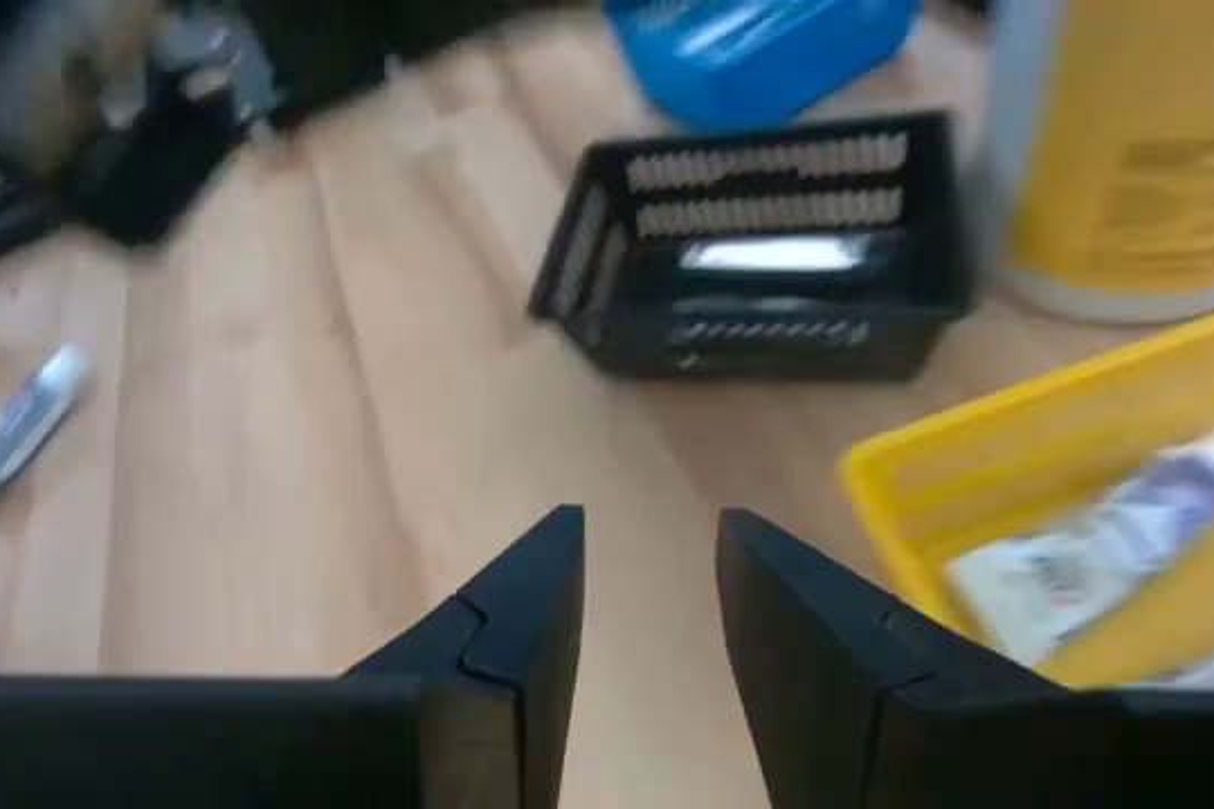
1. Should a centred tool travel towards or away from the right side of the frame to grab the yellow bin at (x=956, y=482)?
Towards
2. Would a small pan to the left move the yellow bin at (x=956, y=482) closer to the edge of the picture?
Yes
